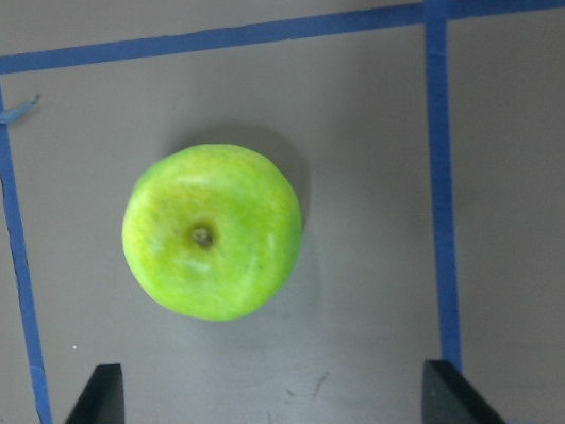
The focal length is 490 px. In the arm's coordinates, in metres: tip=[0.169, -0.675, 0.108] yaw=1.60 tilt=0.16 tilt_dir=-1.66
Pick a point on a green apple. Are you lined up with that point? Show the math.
Green apple: at (213, 221)
Going straight down, the gripper lands at: (288, 281)
Offset right in the image ≈ -0.027 m
Offset up in the image ≈ 0.043 m
Image right, in the arm's axes = (cos(yaw), sin(yaw)) = (cos(1.60), sin(1.60)) = (-0.029, 1.000)
Image up, in the arm's axes = (-sin(yaw), cos(yaw)) = (-1.000, -0.029)
Move = offset right · image right + offset up · image up = -0.027 · (-0.029, 1.000) + 0.043 · (-1.000, -0.029) = (-0.042, -0.028) m
New position = tip + move = (0.169, -0.675) + (-0.042, -0.028) = (0.127, -0.703) m
Distance to move = √((-0.042)² + (-0.028)²) = 0.050 m
Lined up (within 0.02 m)? 0.050 ≥ 0.02, so no
